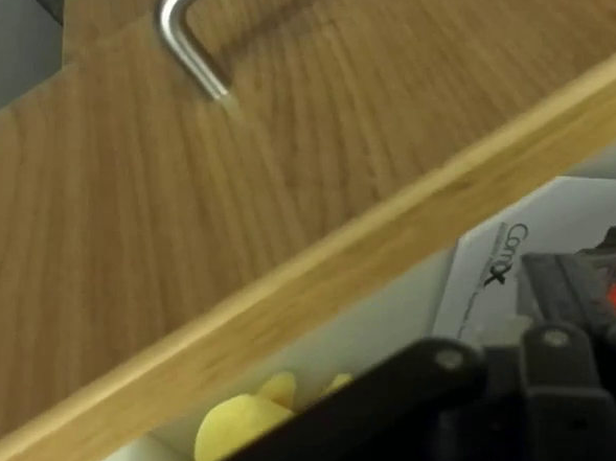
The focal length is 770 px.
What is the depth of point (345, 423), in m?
0.104
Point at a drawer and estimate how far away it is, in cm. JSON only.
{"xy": [109, 260], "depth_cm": 17.3}
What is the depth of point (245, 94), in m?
0.193
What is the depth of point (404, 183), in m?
0.144
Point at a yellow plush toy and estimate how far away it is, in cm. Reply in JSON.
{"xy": [249, 415], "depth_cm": 30.8}
